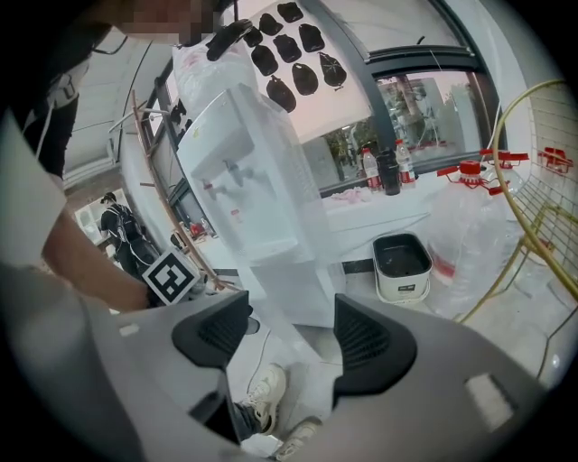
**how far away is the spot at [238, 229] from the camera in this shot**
I'd estimate 41.6 cm.

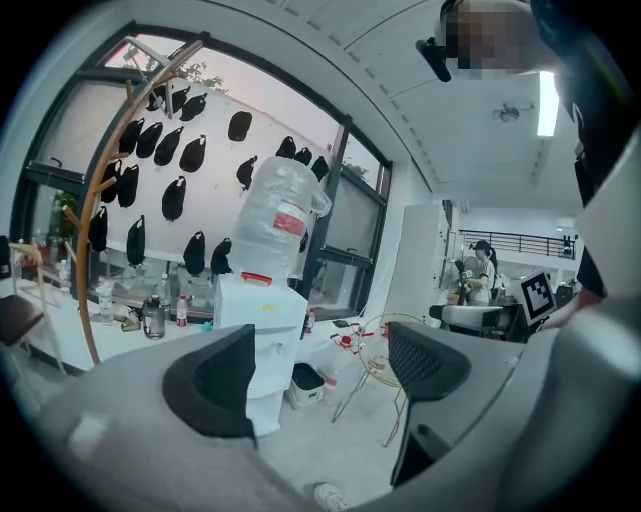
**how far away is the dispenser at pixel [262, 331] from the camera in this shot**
I'd estimate 46.7 cm.

